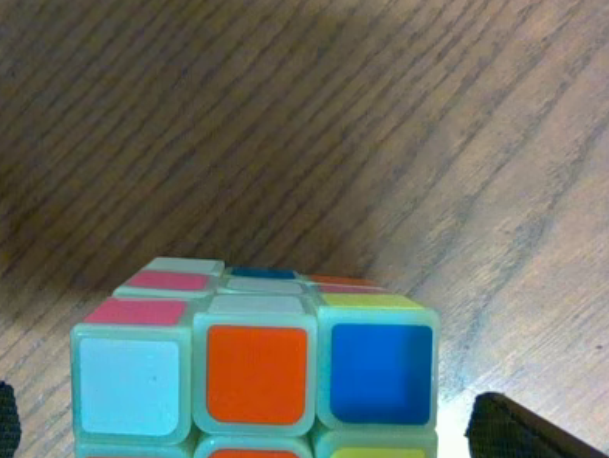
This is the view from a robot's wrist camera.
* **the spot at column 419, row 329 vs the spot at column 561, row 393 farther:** The spot at column 561, row 393.
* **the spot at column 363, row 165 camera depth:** 5.1 in.
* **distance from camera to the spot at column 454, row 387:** 5.3 in.
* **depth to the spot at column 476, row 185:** 5.2 in.
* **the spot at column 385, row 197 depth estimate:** 5.2 in.
